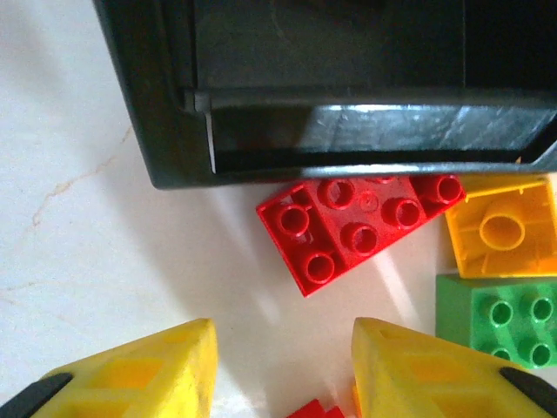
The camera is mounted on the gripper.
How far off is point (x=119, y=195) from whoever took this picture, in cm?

about 11.0cm

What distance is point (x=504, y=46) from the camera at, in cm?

about 11.0cm

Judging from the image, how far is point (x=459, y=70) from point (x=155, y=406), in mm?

about 140mm

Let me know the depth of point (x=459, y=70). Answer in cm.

about 12.6cm

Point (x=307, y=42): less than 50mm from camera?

no

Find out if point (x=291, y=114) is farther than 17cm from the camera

no

